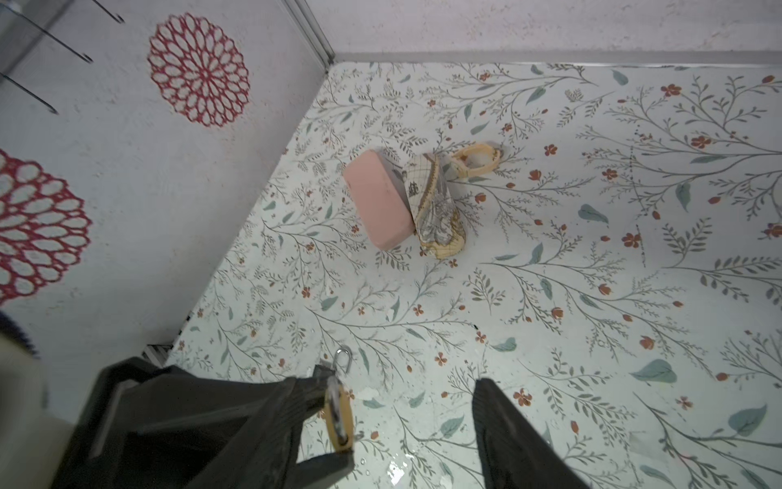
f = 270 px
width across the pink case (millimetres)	68
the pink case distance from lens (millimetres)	411
